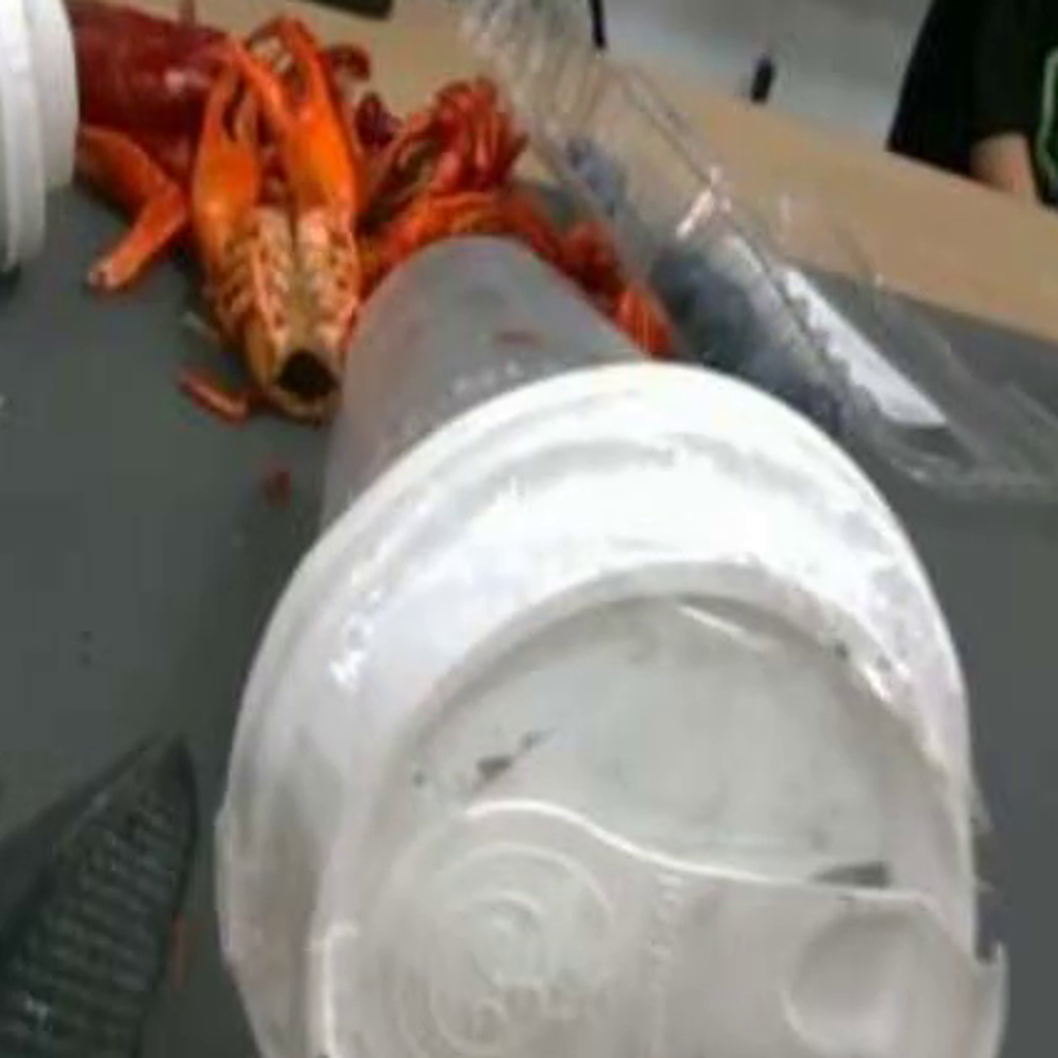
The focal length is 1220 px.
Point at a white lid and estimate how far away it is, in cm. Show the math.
Location: (605, 789)
Edges: (230, 957), (962, 705)
Apparent size = √((962 - 230)² + (957 - 705)²) = 774 px
True size ≈ 8.0 cm
Distance from the camera = focal length · true size / apparent size = 1220 · 8.0 / 774 = 12.6 cm
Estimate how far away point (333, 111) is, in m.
0.345
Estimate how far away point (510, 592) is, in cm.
11.1
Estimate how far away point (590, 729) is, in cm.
11.7
